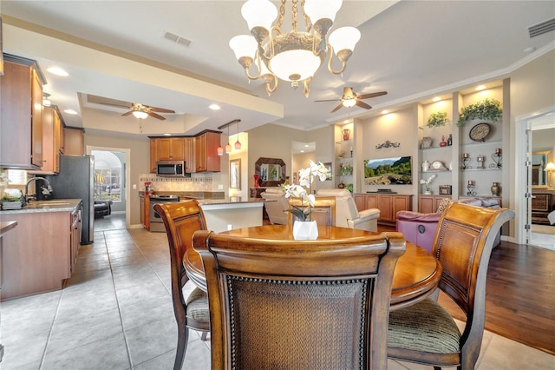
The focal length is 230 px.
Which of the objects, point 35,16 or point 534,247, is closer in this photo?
point 35,16

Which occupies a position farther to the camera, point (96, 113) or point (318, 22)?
point (96, 113)

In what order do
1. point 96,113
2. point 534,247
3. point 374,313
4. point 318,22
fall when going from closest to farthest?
point 374,313, point 318,22, point 534,247, point 96,113

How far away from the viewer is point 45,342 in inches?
65.9

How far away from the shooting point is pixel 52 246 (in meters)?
2.50

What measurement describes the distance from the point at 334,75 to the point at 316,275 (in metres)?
4.43

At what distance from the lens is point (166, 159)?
615cm

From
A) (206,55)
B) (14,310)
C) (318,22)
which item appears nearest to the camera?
(318,22)

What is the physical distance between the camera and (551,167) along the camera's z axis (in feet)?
20.4

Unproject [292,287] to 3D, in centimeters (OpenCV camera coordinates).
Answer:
(3, 23, 50)

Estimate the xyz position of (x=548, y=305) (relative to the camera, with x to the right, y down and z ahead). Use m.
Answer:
(2.51, 1.11, 2.12)

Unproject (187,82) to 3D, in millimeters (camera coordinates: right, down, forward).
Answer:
(-1231, -1409, 3141)

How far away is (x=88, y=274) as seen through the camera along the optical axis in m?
2.91

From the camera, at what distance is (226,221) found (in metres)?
3.94

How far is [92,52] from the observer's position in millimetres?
2510

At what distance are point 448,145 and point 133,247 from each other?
23.3ft

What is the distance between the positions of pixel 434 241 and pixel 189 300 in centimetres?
149

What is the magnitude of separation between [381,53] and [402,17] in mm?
774

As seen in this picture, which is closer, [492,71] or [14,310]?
[14,310]

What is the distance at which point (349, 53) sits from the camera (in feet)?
6.64

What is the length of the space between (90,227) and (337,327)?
534 cm

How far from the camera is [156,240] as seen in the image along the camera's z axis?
4.73 meters

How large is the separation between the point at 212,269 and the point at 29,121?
3246mm
